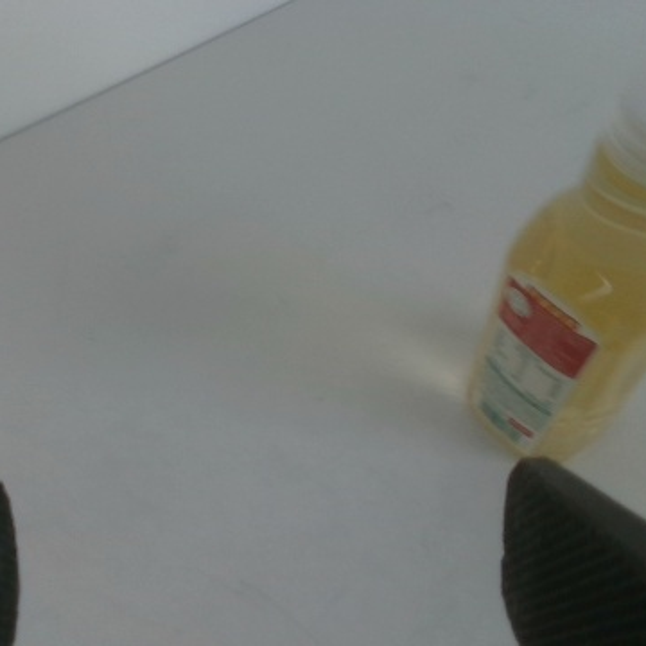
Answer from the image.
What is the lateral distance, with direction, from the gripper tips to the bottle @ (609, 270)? 11.8 cm right
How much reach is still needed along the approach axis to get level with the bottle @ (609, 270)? ~15.9 cm
